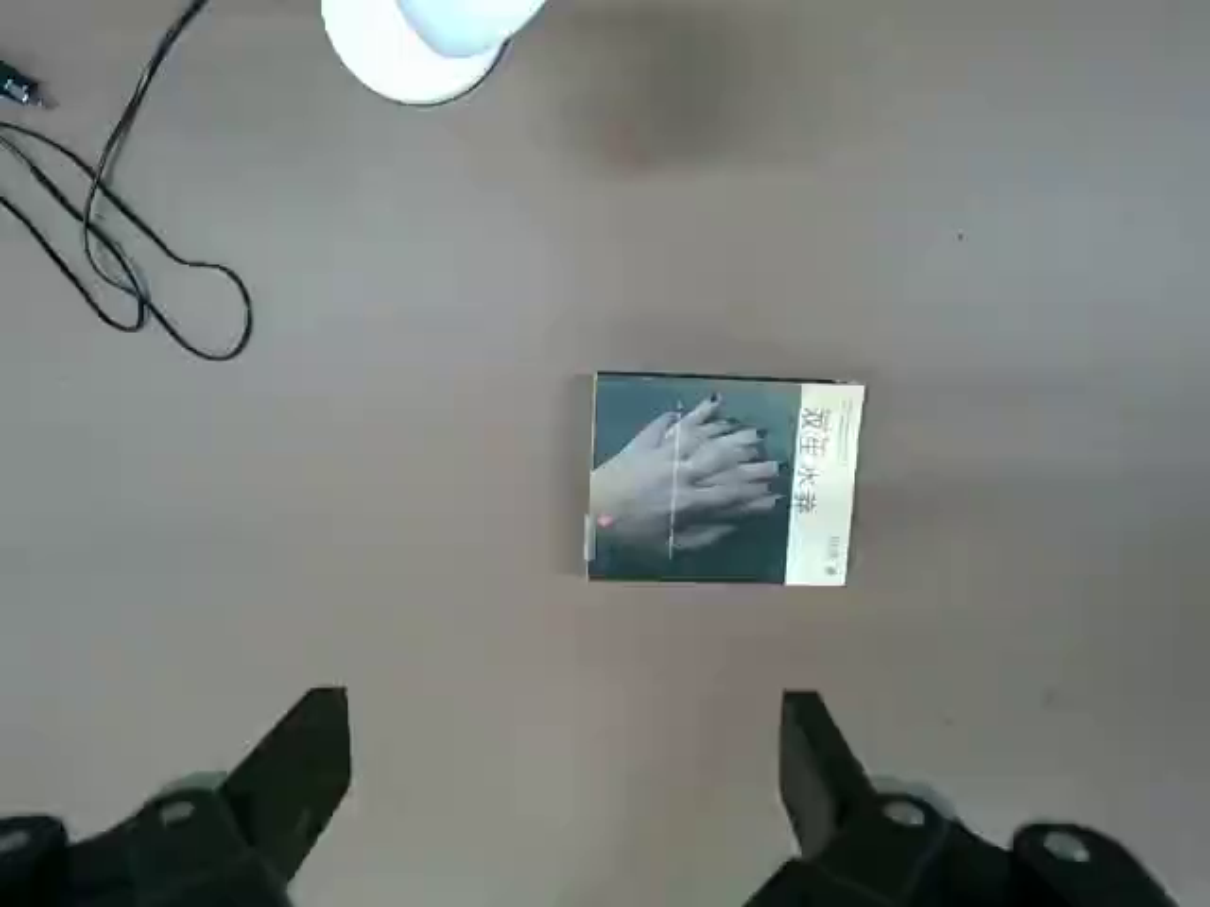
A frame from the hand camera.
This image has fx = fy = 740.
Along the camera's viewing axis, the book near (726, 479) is 23 inches out.
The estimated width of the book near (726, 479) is 8 inches.
